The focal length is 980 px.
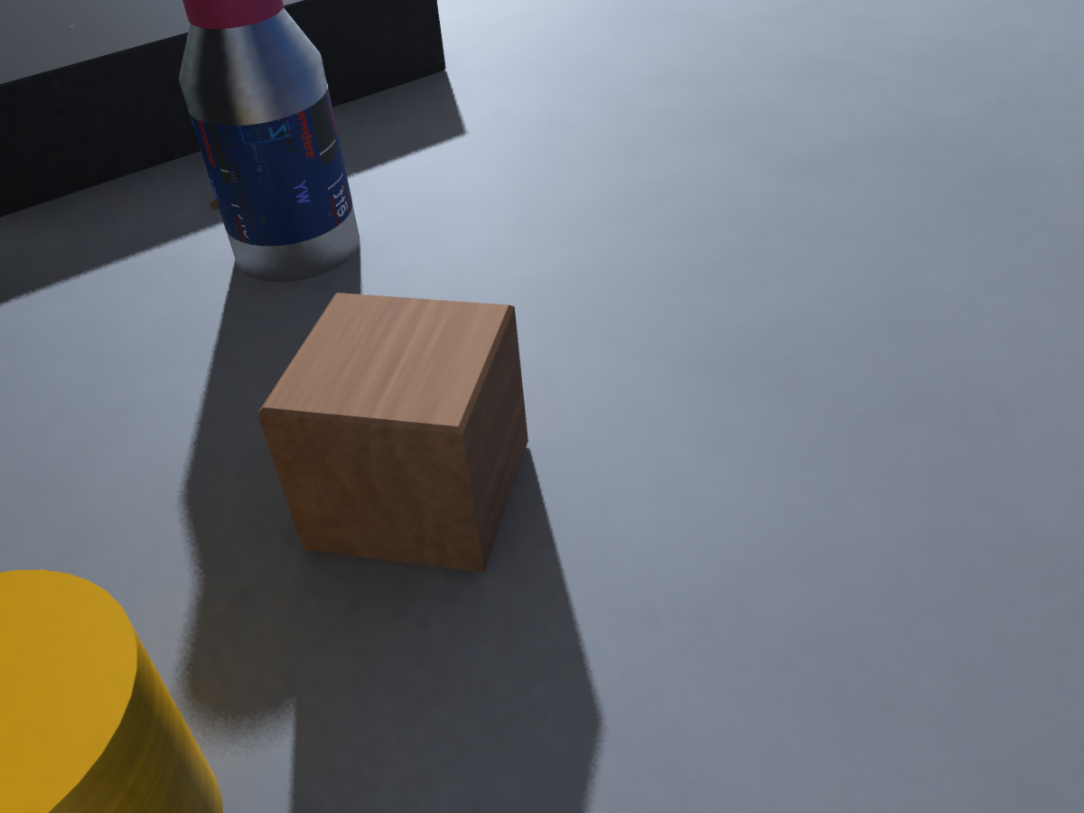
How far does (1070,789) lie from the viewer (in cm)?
19.2

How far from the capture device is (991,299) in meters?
0.316

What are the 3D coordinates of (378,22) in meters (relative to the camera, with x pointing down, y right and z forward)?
(-0.179, -0.076, 0.457)

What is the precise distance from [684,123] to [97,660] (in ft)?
1.113

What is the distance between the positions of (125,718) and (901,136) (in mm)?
365

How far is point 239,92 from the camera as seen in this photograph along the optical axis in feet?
1.005

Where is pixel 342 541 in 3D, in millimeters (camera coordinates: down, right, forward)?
(34, -50, 246)

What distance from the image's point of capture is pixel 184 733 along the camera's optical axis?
0.609ft

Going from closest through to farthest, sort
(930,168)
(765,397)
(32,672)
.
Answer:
(32,672) < (765,397) < (930,168)

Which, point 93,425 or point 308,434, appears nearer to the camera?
point 308,434

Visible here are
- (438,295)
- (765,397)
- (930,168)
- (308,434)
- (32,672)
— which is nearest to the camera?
(32,672)

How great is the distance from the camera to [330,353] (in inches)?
9.28

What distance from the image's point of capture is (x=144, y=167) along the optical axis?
42.7cm

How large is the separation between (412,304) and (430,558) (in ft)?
0.210

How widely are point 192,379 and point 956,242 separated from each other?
10.30 inches

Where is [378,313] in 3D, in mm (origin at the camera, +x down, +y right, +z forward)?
(-23, -41, 247)

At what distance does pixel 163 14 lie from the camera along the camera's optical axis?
431mm

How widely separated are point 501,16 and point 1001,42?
0.257 m

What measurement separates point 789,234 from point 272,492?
20.2cm

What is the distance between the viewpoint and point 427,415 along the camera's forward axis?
0.216 metres

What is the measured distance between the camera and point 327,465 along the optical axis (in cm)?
22.8

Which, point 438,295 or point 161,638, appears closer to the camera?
point 161,638

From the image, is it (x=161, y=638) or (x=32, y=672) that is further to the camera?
(x=161, y=638)
